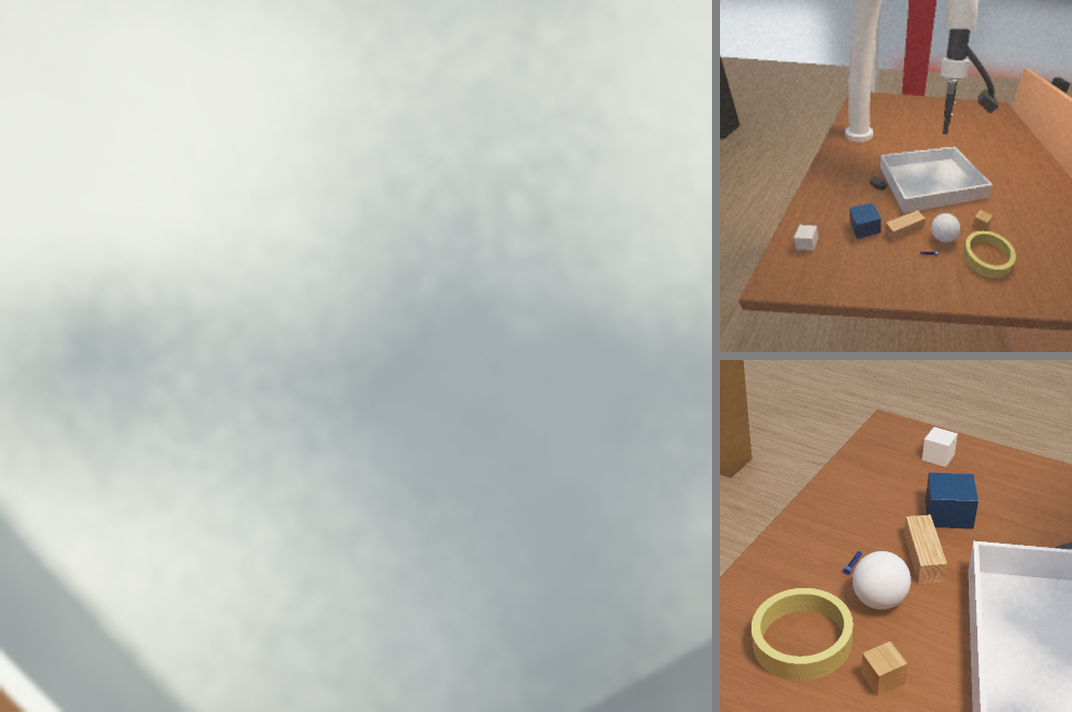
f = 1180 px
* **range to the tray @ (380, 277):** 21.8 cm
* **depth to the spot at pixel (314, 688):** 25.5 cm
* **depth at the spot at pixel (119, 673):** 23.4 cm
* **camera depth of the spot at pixel (159, 584):** 23.7 cm
* **the spot at pixel (237, 218) camera depth:** 20.9 cm
